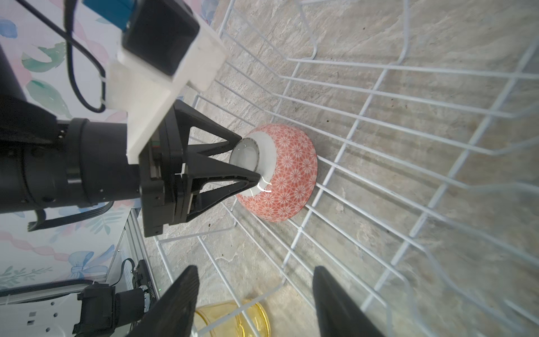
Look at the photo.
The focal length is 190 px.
**Question:** Tell me if the tool tip is pointed at the pink-red patterned bowl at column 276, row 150 with no more than 4.9 centimetres of miss. Yes or no?
**Answer:** yes

**Question:** What is the depth value of the pink-red patterned bowl in centimetres?
**Answer:** The scene depth at the pink-red patterned bowl is 19.3 centimetres.

